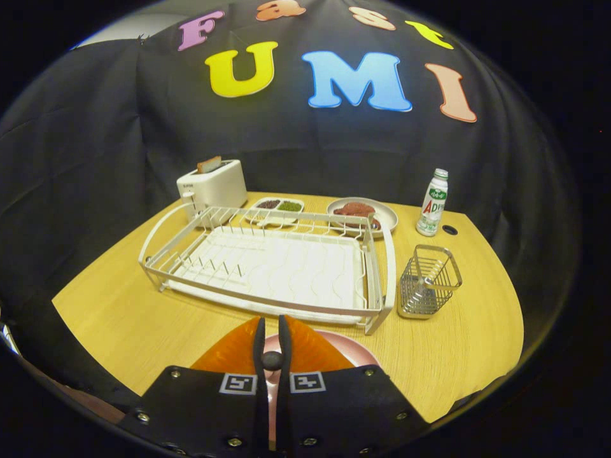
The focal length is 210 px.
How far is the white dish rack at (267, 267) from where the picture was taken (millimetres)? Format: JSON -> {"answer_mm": 400}
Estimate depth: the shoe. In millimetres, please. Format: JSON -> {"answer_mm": null}
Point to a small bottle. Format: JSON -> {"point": [433, 203]}
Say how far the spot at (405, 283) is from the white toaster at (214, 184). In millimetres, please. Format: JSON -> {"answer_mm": 503}
